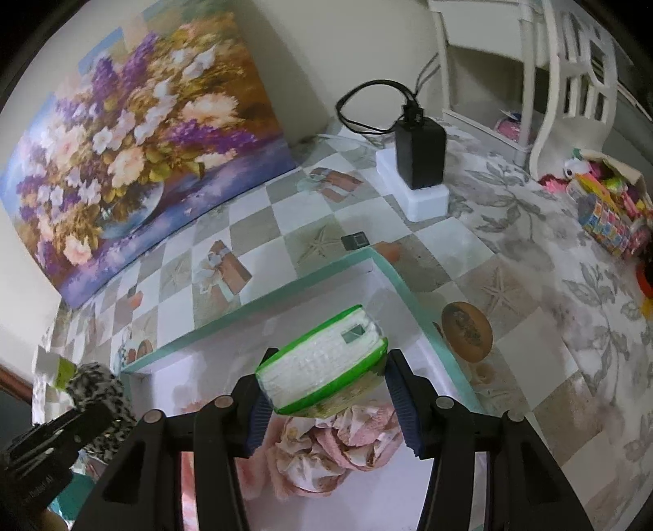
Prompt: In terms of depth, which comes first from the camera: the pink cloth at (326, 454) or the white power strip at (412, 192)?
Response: The pink cloth.

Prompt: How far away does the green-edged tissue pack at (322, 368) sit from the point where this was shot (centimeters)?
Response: 8.5cm.

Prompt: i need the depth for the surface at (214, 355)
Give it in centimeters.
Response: 21.3cm.

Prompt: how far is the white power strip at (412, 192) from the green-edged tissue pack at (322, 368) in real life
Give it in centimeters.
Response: 21.4cm.

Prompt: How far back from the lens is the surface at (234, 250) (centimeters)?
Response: 28.3cm.

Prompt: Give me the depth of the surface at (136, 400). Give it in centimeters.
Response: 19.3cm.

